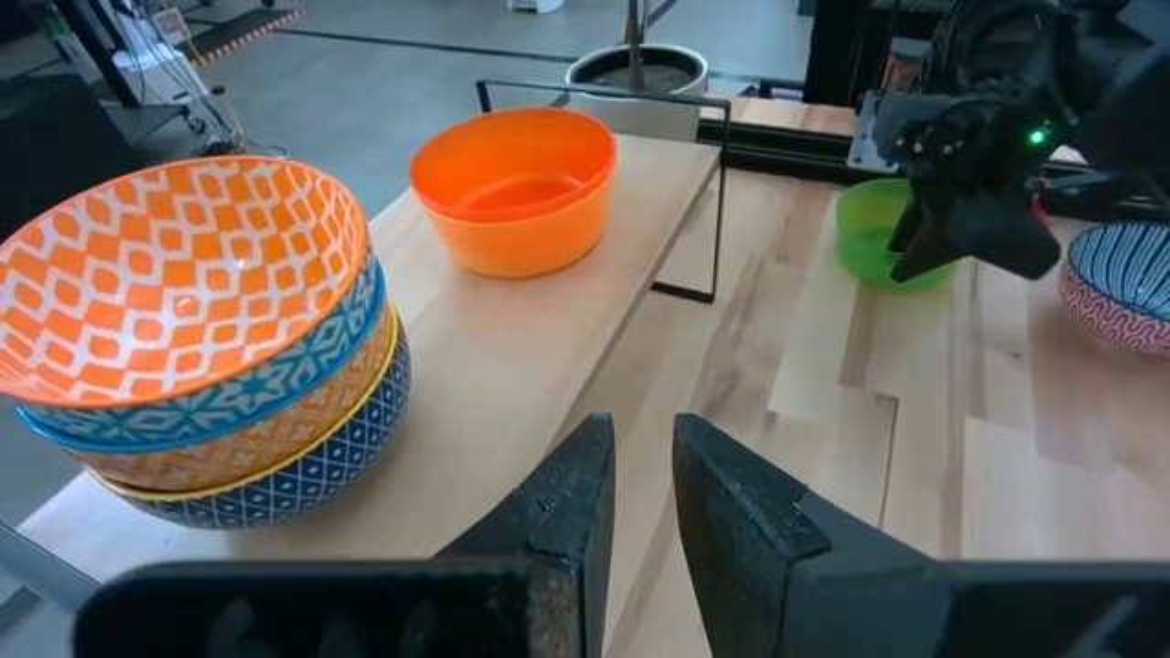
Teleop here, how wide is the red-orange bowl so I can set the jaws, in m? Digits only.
0.108
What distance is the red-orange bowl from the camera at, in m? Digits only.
0.389
